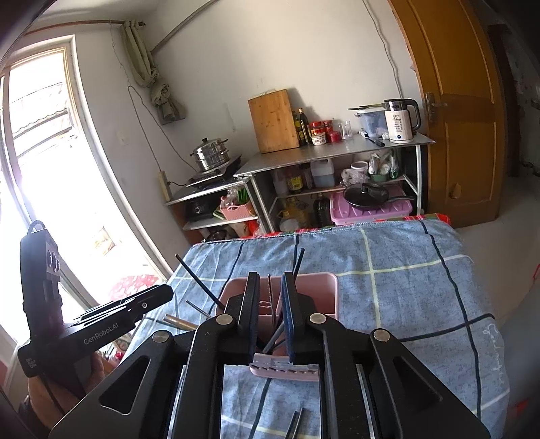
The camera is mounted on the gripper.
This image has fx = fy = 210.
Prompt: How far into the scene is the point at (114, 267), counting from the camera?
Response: It's 248.7 cm away.

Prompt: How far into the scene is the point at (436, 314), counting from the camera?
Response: It's 23.5 cm away.

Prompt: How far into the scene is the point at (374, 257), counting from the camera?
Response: It's 40.1 cm away.

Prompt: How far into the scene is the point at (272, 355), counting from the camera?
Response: It's 20.2 cm away.

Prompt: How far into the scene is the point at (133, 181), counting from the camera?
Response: It's 121.0 cm away.

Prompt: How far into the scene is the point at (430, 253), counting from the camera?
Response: It's 33.9 cm away.

